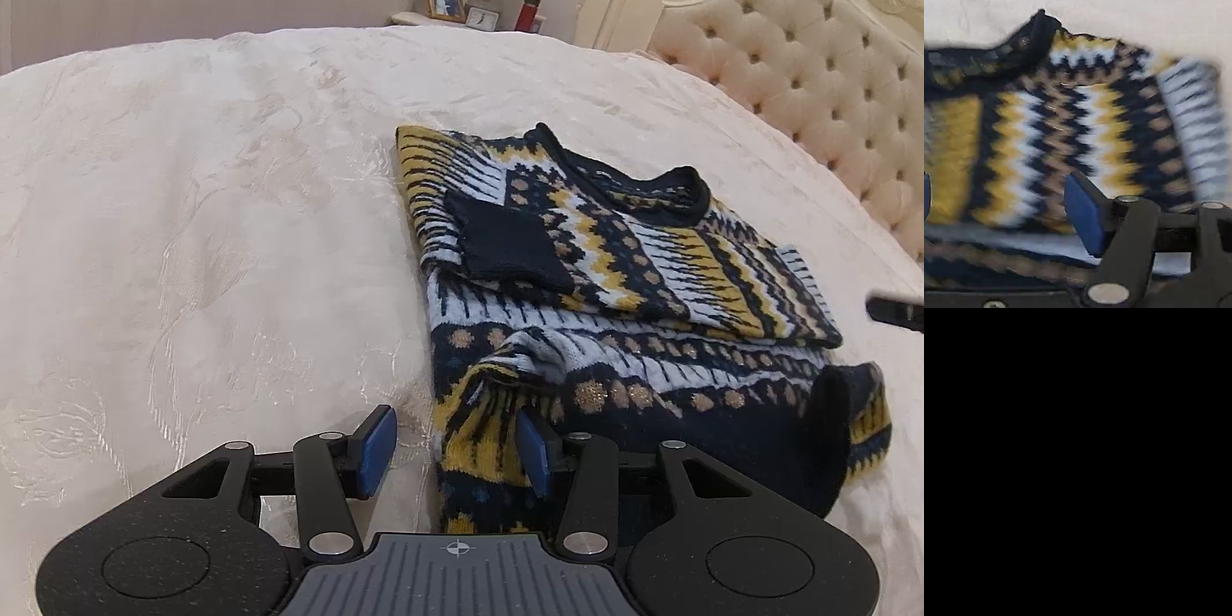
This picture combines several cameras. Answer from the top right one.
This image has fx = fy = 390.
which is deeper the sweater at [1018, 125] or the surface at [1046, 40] Measured from the camera, the farther of the sweater at [1018, 125] and the surface at [1046, 40] is the surface at [1046, 40].
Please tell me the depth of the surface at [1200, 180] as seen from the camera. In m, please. The z-distance from the camera to the surface at [1200, 180] is 0.219 meters.
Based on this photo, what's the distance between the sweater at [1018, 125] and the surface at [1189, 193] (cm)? The actual distance between the sweater at [1018, 125] and the surface at [1189, 193] is close to 12.4 centimeters.
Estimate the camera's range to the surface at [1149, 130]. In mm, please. In this image, the depth of the surface at [1149, 130] is roughly 252 millimeters.
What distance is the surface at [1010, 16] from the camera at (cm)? The depth of the surface at [1010, 16] is 36.3 centimeters.
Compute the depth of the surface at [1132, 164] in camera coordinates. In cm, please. Measured from the camera, the surface at [1132, 164] is 23.5 centimeters away.
